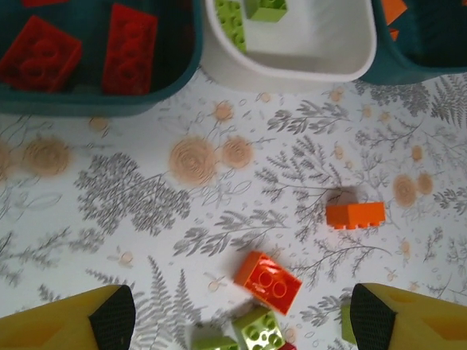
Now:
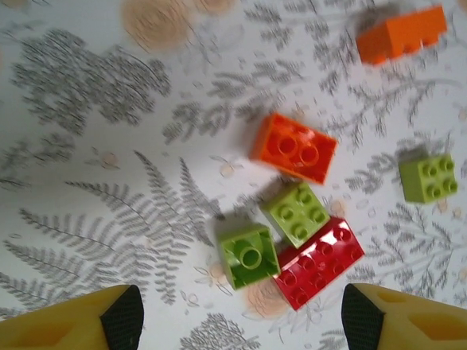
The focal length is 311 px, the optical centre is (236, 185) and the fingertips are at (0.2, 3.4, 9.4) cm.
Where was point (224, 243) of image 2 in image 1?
out of view
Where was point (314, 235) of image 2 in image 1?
out of view
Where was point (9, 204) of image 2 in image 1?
[33, 279]
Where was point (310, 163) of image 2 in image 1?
[279, 296]
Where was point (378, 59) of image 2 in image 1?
[338, 226]
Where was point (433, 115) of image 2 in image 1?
[370, 272]
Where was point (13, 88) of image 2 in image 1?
[74, 188]
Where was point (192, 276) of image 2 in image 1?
out of view
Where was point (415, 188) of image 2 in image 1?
[351, 330]
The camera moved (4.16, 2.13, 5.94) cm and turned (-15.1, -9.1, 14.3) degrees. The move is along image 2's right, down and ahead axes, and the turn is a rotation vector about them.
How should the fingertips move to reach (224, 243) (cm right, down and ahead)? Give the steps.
In image 1: out of view, so can't triangulate
Depth by eye ≈ 18.4 cm
Right of the camera = (x − centre x) × depth ÷ focal length = (224 − 236) × 18.4 ÷ 311 = -0.7 cm
Down from the camera = (y − centre y) × depth ÷ focal length = (243 − 185) × 18.4 ÷ 311 = 3.4 cm
Offset = (right, down, depth) − fingertips = (-0.7, 3.4, 18.4) − (0.2, 3.4, 9.4) = (-0.9, 0.0, 9.0) cm
Would closing now pinch that exact spot? no
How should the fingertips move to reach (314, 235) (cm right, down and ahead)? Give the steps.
In image 1: out of view, so can't triangulate
Depth by eye ≈ 21.1 cm
Right of the camera = (x − centre x) × depth ÷ focal length = (314 − 236) × 21.1 ÷ 311 = 5.3 cm
Down from the camera = (y − centre y) × depth ÷ focal length = (235 − 185) × 21.1 ÷ 311 = 3.4 cm
Offset = (right, down, depth) − fingertips = (5.3, 3.4, 21.1) − (0.2, 3.4, 9.4) = (5.1, 0.0, 11.7) cm
Would closing now pinch that exact spot? no
